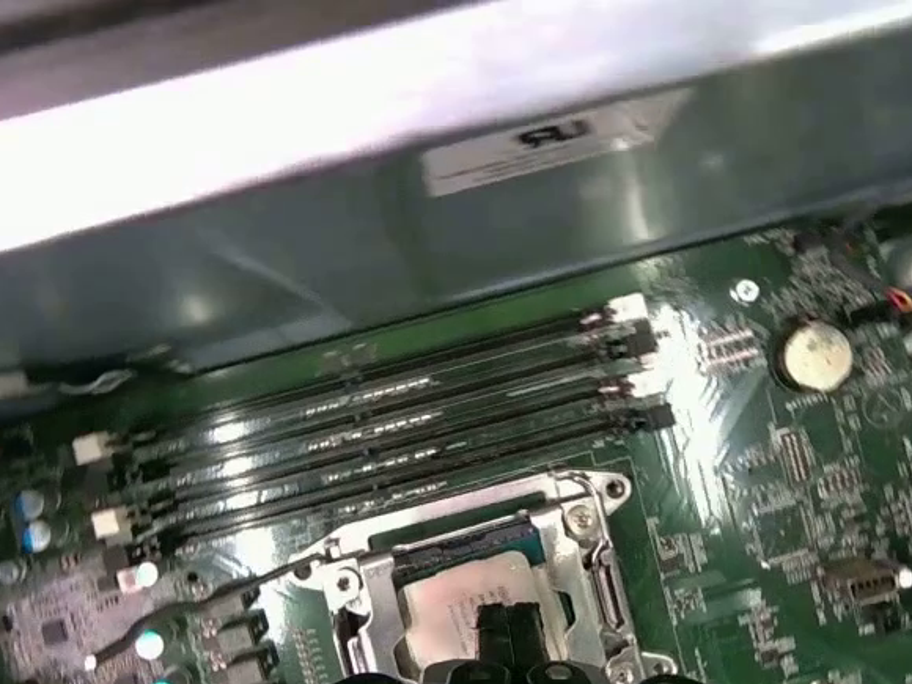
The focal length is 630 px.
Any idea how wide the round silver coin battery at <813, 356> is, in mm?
21 millimeters.
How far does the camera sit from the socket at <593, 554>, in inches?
7 inches.
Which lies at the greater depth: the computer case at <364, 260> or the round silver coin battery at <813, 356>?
The round silver coin battery.
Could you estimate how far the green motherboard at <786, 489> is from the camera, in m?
0.19 meters.
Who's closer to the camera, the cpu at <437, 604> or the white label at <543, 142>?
The white label.
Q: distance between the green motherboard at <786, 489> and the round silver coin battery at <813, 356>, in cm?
4 centimeters.
